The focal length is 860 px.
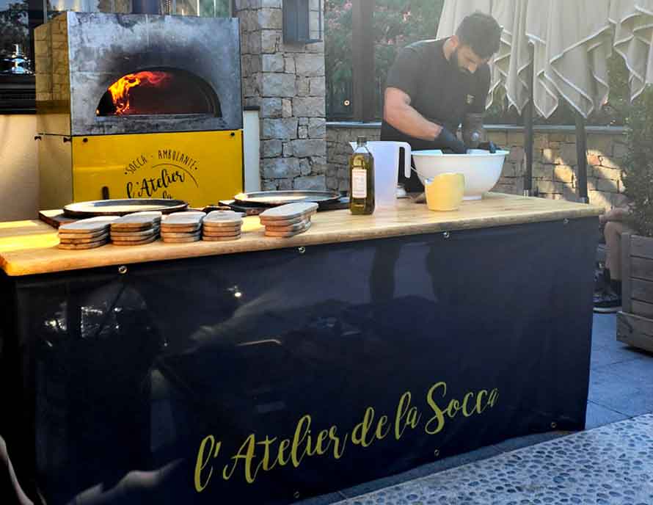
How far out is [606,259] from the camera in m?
5.34

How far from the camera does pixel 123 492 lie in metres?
2.30

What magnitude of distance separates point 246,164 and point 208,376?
380 centimetres

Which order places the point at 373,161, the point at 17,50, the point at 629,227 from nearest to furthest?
the point at 373,161
the point at 629,227
the point at 17,50

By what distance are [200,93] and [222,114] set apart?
0.18 metres

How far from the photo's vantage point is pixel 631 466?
297 centimetres

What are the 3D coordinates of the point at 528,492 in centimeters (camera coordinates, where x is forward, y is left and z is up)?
(279, -65, -77)

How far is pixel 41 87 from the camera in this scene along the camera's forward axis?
5.12 m

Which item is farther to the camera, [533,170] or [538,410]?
[533,170]

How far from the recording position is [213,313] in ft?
7.80

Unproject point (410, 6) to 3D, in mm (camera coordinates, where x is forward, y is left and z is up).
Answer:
(10492, -1021, 2982)

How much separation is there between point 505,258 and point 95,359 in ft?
4.80

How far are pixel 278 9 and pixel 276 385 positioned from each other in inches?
160

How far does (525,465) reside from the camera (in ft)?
9.77

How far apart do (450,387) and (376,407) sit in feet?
1.00

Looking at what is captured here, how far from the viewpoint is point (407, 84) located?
4.16 m

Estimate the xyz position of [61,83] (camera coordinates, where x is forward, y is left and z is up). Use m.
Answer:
(4.57, 1.40, 0.90)

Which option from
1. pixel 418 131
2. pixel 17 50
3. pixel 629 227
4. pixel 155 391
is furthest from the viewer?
pixel 17 50

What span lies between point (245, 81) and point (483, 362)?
3.77 m

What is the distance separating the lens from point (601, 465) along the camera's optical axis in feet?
9.79

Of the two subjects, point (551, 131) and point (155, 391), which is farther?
point (551, 131)

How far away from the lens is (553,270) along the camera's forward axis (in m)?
3.12

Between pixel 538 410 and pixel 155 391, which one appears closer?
pixel 155 391
